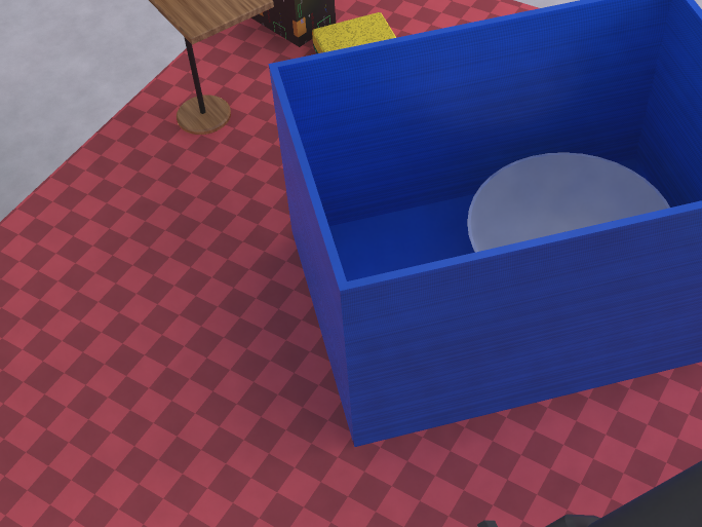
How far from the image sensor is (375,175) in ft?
3.301

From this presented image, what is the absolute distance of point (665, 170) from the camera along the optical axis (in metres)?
1.022

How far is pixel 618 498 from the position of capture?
84.3 cm

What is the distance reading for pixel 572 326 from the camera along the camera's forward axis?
0.825 m

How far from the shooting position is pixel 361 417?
2.793 feet

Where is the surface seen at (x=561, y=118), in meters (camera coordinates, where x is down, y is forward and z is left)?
(-0.144, 1.012, -0.209)

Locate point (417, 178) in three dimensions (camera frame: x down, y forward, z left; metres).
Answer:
(-0.086, 1.025, -0.067)

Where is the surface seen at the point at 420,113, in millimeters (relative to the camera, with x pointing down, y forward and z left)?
(-141, 959, -65)

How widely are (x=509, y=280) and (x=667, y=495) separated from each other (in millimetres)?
303

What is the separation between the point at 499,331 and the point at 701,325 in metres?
0.195

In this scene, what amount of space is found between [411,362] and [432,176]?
279mm

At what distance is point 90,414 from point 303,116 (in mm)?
332

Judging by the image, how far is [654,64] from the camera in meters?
0.987

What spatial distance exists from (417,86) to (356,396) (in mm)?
295

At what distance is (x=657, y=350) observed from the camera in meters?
0.889

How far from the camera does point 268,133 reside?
3.755ft

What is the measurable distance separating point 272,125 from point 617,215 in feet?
1.299

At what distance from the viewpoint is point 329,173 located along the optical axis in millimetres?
988
